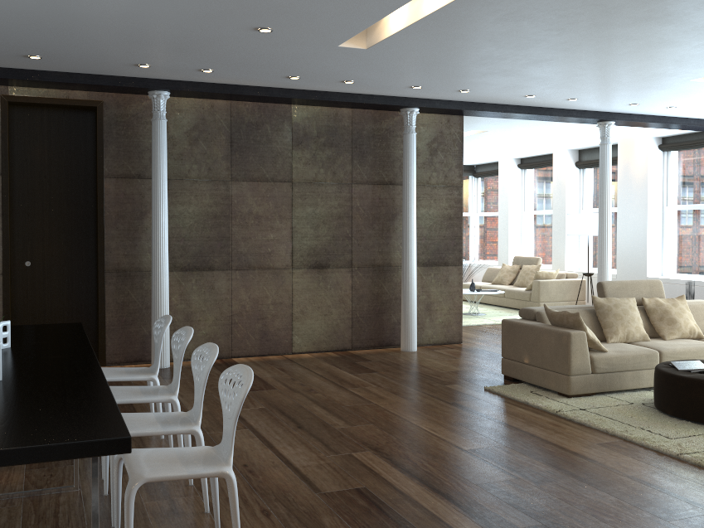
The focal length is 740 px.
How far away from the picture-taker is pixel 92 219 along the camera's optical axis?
25.8ft

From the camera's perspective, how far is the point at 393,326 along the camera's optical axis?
9.08 m

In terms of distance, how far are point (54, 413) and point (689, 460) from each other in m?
3.80

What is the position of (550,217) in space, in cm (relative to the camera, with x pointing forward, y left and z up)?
(1520, -405, 95)

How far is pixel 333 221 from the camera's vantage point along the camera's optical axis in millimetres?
8702

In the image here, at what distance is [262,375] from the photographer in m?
7.32

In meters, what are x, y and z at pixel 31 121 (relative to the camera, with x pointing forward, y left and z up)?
(7.57, 3.35, 1.49)

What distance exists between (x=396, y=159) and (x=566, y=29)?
11.6 feet

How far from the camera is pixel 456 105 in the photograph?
28.9 feet

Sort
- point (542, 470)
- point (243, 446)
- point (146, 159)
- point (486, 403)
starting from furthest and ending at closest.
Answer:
1. point (146, 159)
2. point (486, 403)
3. point (243, 446)
4. point (542, 470)

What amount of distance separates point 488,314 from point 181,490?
9079mm

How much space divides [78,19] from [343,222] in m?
4.16

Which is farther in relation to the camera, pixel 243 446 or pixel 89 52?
pixel 89 52

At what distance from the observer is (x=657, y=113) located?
32.4 feet

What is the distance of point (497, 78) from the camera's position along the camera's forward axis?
7505mm

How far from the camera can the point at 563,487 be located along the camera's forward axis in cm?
421

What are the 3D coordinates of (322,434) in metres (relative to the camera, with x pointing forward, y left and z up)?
(5.24, 0.21, -1.21)

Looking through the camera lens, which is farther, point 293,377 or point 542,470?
point 293,377

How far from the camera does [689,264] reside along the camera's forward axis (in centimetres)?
1203

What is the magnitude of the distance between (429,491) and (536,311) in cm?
334

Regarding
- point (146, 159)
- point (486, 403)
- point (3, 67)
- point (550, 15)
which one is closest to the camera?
point (550, 15)

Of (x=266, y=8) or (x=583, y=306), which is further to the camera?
(x=583, y=306)

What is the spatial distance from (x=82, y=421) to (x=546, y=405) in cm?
427
